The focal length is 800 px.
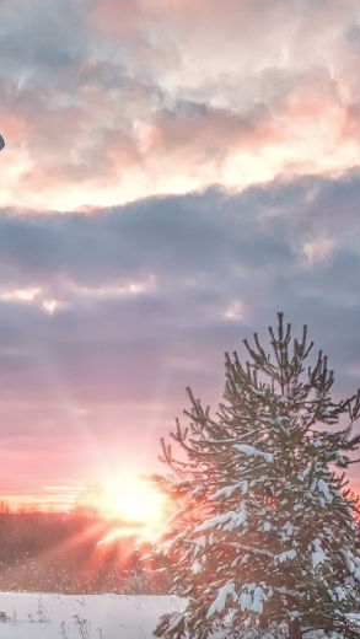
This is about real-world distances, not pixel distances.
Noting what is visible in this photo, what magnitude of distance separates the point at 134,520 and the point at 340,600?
11.6 feet

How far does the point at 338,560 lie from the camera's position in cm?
987

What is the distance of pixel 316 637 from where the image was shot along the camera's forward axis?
36.5ft

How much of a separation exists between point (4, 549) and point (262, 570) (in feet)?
64.5

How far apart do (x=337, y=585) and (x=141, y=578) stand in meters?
9.40

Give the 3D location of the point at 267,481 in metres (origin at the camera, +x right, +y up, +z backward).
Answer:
(1.08, -2.05, -10.23)

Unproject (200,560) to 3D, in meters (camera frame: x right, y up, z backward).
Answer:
(0.24, -3.04, -10.07)

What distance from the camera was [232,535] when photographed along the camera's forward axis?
33.1 ft

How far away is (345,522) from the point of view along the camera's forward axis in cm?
1004

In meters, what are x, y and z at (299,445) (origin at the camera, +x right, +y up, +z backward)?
(1.48, -1.61, -10.32)

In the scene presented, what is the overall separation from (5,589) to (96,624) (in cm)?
908

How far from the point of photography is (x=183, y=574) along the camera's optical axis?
10290mm

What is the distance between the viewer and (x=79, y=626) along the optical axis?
33.6ft

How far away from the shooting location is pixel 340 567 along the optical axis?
32.3 feet

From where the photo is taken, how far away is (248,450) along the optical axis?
33.6 ft

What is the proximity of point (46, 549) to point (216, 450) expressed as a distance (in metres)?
18.7

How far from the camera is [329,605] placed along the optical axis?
9692 millimetres
